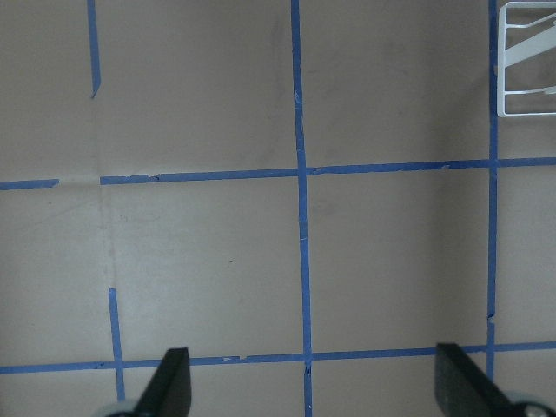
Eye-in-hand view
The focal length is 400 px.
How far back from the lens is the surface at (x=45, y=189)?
501 mm
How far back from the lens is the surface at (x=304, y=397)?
531 mm
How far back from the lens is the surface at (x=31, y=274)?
513 mm
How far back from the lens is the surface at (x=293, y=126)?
495 mm
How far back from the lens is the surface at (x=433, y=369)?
528 mm
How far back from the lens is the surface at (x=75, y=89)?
489 mm
